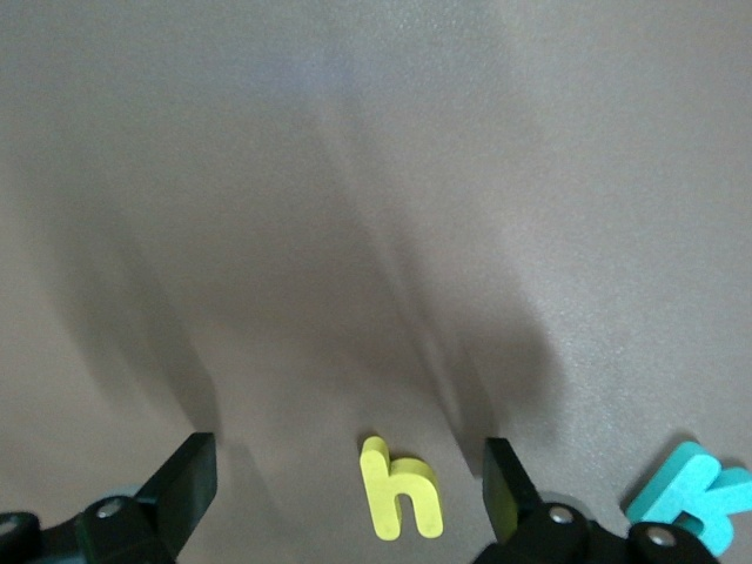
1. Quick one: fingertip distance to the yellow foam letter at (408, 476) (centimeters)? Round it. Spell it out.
three centimetres
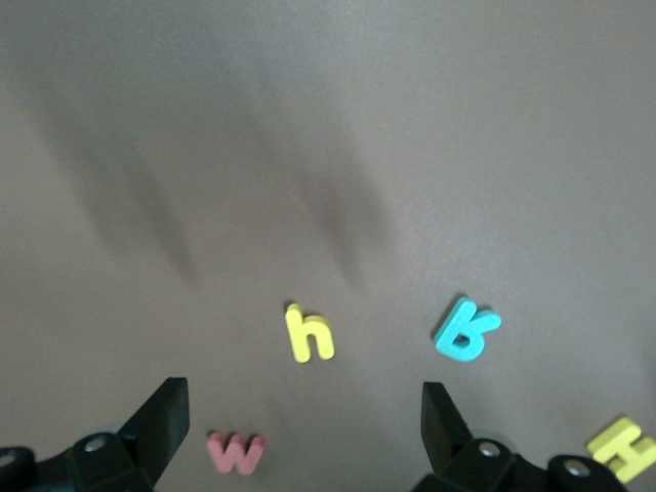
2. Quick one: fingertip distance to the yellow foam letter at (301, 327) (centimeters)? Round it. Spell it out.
seven centimetres
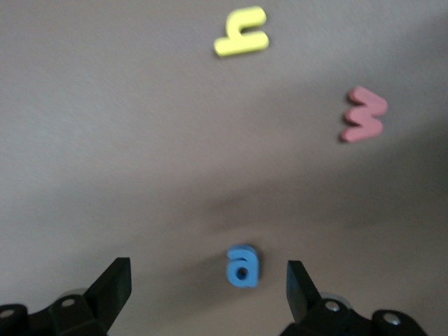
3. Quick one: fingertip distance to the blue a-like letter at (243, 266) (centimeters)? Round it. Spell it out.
five centimetres
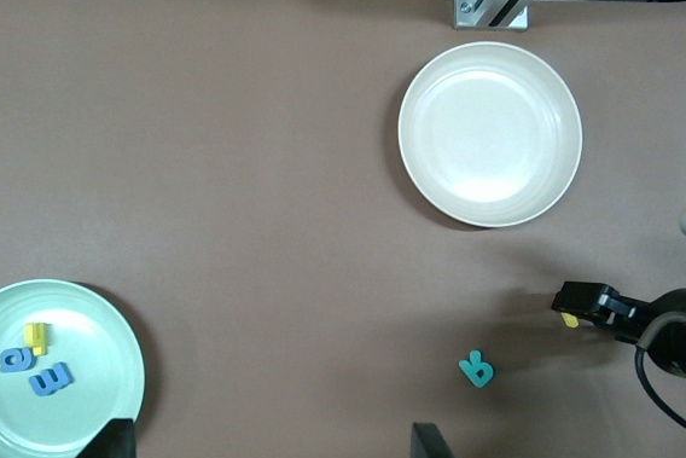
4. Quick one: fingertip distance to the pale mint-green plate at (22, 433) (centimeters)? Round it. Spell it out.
forty-three centimetres
